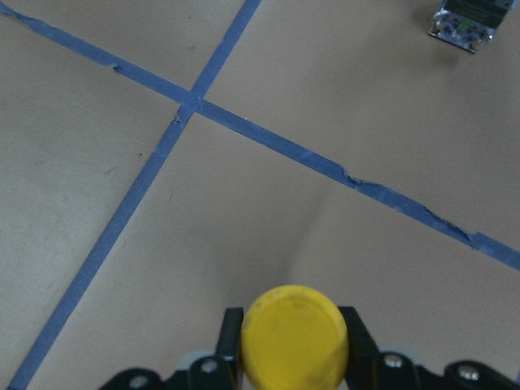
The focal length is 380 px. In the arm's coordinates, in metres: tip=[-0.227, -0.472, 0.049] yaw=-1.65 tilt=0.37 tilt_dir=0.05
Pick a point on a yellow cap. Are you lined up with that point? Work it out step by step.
Yellow cap: at (294, 335)
Going straight down, the gripper lands at: (290, 333)
Error right in the image ≈ 0.001 m
Error up in the image ≈ 0.002 m
Image right, in the arm's axes = (cos(yaw), sin(yaw)) = (cos(-1.65), sin(-1.65)) = (-0.079, -0.997)
Image up, in the arm's axes = (-sin(yaw), cos(yaw)) = (0.997, -0.079)
Move = error right × image right + error up × image up = 0.001 × (-0.079, -0.997) + 0.002 × (0.997, -0.079) = (0.002, -0.001) m
Goal = tip + move = (-0.227, -0.472) + (0.002, -0.001) = (-0.225, -0.473) m
Distance to move = √(0.002² + (-0.001)²) = 0.002 m
Lined up (within 0.02 m)? 0.002 < 0.02, so yes
